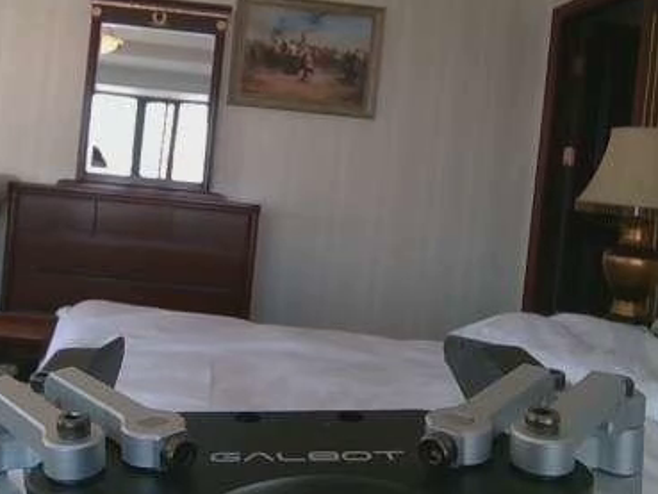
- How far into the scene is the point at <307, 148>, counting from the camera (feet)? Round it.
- about 12 feet
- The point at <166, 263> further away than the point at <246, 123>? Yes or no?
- no
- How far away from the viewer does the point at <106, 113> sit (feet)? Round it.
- about 12 feet
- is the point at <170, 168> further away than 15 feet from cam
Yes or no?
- no
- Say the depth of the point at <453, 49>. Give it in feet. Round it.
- about 13 feet
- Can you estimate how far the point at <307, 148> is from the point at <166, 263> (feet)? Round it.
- about 3 feet
